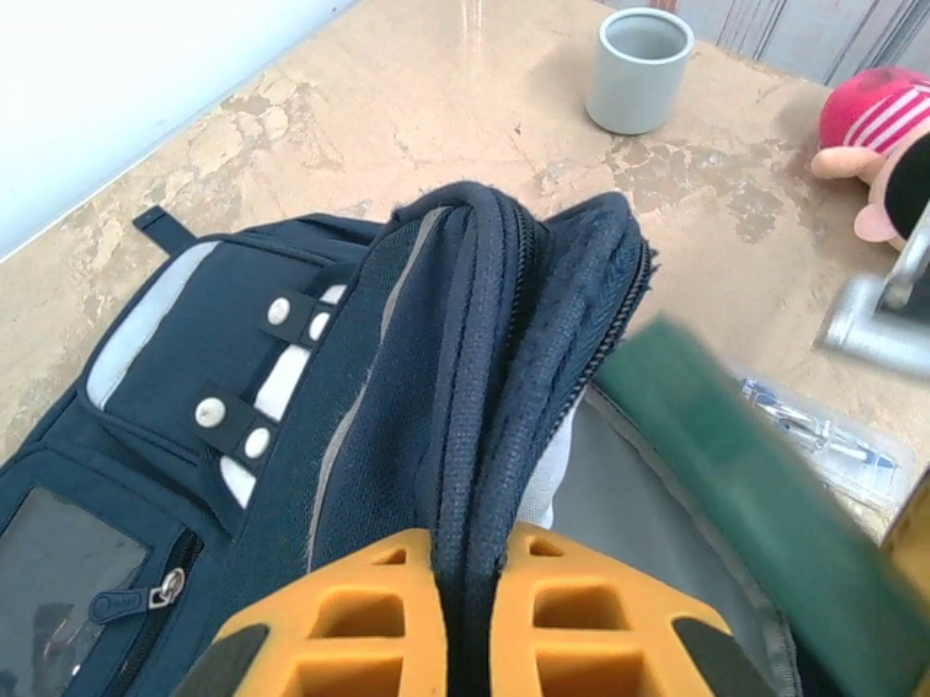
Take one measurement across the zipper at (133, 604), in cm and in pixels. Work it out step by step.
Actual size ≈ 3.4 cm
Edge pixels: (108, 591), (166, 622)
Size in pixels = √((166 − 108)² + (622 − 591)²) = 66 px
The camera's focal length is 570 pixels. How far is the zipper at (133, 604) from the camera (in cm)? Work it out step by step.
Distance = focal length × actual size / size in pixels = 570 × 3.4 / 66 = 29.4 cm
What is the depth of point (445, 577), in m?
0.073
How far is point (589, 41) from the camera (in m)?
0.564
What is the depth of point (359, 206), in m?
0.460
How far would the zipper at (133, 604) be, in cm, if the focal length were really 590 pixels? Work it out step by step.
Distance = focal length × actual size / size in pixels = 590 × 3.4 / 66 = 30.4 cm
